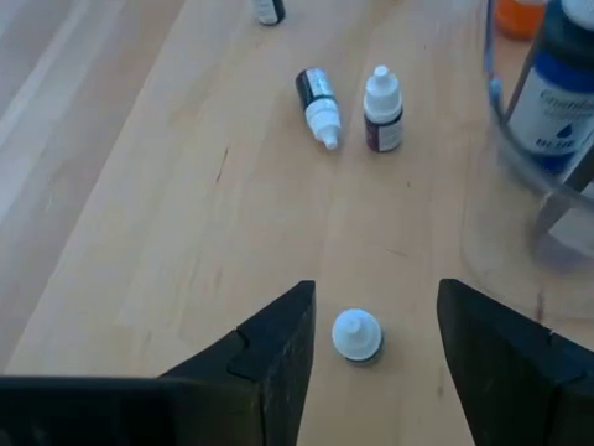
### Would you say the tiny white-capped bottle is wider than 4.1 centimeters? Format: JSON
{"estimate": false}

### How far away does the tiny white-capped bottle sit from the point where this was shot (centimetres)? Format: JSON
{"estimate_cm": 13.5}

